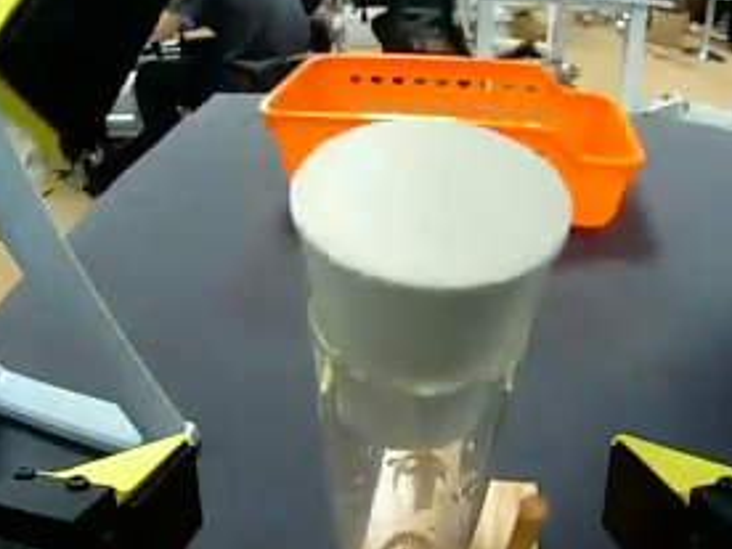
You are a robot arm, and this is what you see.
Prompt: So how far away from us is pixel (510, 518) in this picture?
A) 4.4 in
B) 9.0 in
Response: B

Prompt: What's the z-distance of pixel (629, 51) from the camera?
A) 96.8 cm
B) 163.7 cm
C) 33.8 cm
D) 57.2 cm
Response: B

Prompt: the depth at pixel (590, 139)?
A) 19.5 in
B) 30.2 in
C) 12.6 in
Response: A

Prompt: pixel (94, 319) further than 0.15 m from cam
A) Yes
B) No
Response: A

